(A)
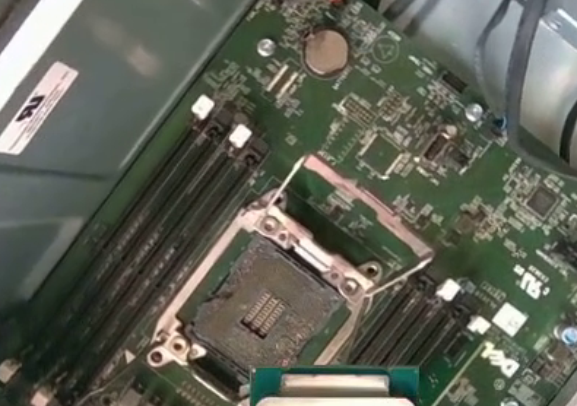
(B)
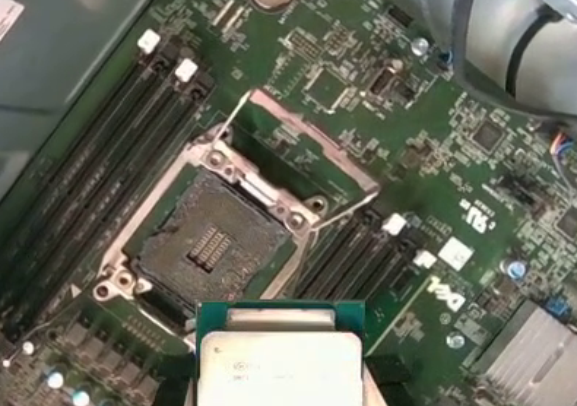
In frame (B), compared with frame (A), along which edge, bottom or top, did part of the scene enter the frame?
Bottom

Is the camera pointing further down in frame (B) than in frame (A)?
Yes

